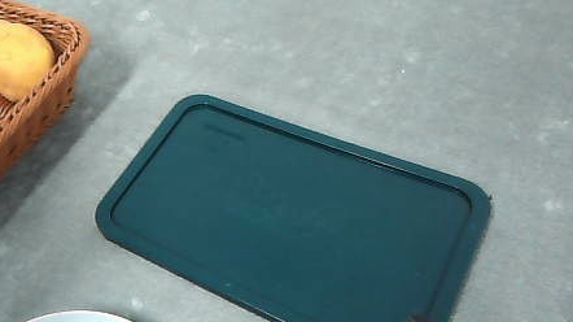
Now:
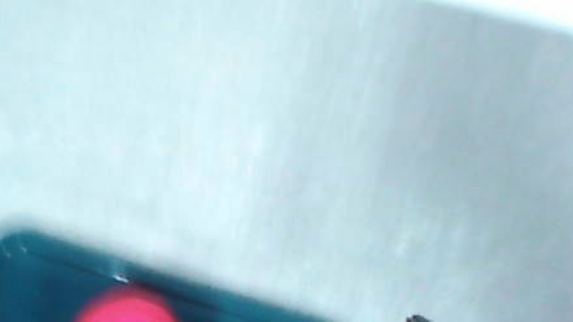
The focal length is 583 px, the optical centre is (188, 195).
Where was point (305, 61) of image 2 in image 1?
[459, 7]
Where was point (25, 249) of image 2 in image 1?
[206, 107]
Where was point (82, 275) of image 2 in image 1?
[248, 127]
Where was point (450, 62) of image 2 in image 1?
out of view
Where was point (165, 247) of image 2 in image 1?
[319, 117]
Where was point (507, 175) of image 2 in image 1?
out of view
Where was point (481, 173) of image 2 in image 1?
out of view
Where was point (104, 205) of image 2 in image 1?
[273, 88]
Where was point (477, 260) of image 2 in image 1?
out of view
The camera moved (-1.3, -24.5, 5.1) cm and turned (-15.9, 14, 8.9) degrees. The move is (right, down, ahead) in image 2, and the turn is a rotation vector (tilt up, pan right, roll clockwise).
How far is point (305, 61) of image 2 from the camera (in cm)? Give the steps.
Match in image 1: (459, 7)
Lens distortion: small
With the camera's turn undone = (459, 7) rotated by (15.9, -14, -8.9) degrees = (280, -204)
Parallax in y = -204 − 61 = -265 px
Pixels from centre = -204 − 195 = -399 px
Depth = (focal length × move down − pixels from centre × move ahead) ÷ parallax = (583 × (-24.5) − (-399) × 5.1) ÷ (-265) = (-14283.5 − (-2034.9)) ÷ (-265) = -12248.6 ÷ (-265) = 46.2 cm
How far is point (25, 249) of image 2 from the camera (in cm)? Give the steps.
Match in image 1: (206, 107)
Lens distortion: small
With the camera's turn undone = (206, 107) rotated by (15.9, -14, -8.9) degrees = (27, -66)
Parallax in y = -66 − 249 = -315 px
Pixels from centre = -66 − 195 = -261 px
Depth = (focal length × move down − pixels from centre × move ahead) ÷ parallax = (583 × (-24.5) − (-261) × 5.1) ÷ (-315) = (-14283.5 − (-1331.1)) ÷ (-315) = -12952.4 ÷ (-315) = 41.1 cm
